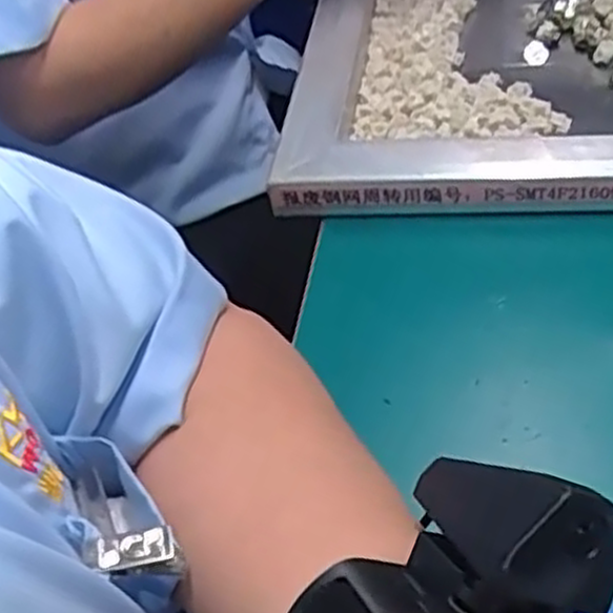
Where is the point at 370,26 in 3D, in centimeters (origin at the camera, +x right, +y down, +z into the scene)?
(5.1, -19.5, 61.1)

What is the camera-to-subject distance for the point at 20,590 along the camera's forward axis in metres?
0.198

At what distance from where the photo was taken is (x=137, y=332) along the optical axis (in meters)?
0.290

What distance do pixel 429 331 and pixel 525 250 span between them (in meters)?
0.081

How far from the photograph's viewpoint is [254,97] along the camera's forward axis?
798 mm

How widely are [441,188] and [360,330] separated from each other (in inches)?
4.42

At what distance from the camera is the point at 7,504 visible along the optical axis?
21.6cm

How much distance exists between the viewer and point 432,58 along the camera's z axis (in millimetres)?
568

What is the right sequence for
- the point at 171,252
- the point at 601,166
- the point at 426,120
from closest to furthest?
the point at 171,252
the point at 601,166
the point at 426,120

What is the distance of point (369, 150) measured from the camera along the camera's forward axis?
494 mm

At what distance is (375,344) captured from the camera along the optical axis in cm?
52.8

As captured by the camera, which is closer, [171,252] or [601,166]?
[171,252]

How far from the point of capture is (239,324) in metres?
0.338

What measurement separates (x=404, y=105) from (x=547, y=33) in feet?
0.432

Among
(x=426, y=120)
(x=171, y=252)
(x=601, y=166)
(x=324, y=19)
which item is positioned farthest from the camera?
(x=324, y=19)

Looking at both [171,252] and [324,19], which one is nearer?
[171,252]

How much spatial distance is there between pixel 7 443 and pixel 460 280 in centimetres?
32.1

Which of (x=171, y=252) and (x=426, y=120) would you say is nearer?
(x=171, y=252)

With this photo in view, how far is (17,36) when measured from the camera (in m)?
0.551

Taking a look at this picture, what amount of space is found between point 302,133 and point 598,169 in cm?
17.8

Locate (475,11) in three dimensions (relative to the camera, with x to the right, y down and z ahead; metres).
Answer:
(0.131, -0.217, 0.630)

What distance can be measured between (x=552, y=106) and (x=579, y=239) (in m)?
0.099

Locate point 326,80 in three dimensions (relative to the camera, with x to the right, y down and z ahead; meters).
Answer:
(0.018, -0.144, 0.560)
